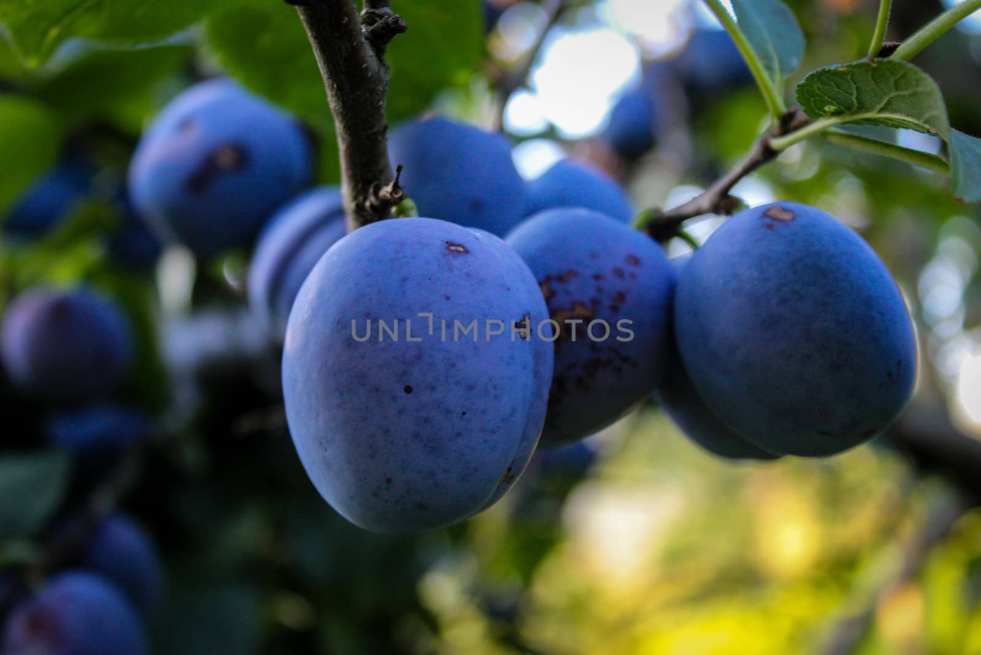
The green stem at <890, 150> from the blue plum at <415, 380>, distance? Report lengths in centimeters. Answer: 8.5
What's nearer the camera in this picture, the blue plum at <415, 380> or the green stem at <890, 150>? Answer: blue plum
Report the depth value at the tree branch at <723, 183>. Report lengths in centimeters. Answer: 18.4
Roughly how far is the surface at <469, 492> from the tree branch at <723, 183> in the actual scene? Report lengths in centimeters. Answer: 7.3
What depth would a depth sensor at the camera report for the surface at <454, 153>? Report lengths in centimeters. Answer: 19.4
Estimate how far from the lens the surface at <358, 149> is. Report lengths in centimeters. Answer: 15.7
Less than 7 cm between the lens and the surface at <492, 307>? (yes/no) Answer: No.
